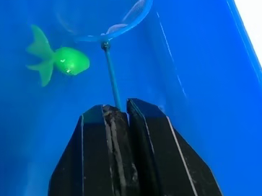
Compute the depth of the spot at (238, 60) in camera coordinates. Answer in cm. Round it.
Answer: About 18 cm from the camera.
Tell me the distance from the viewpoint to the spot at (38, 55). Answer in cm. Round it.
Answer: Maybe 16 cm.
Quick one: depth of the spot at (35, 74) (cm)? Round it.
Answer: It's 16 cm away.
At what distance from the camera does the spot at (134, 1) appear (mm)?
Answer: Roughly 174 mm from the viewpoint.
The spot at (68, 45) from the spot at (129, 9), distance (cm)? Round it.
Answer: Around 4 cm.
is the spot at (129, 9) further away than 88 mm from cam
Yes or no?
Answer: yes
